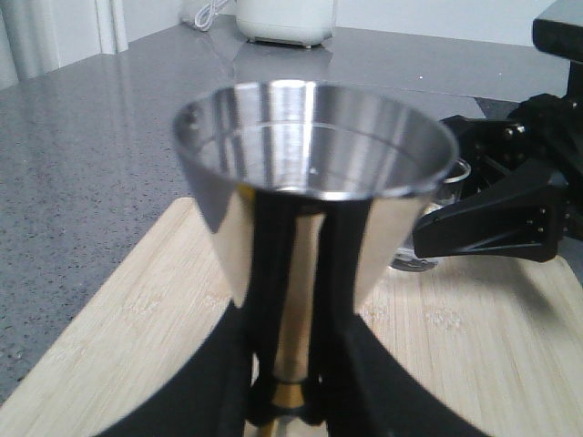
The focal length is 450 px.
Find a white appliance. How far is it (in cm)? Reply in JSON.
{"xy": [304, 23], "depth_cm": 89.5}
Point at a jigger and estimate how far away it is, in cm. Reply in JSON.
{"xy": [312, 177], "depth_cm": 9.3}
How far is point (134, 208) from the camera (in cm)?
35.2
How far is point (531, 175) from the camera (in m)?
0.222
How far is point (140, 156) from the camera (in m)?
0.434
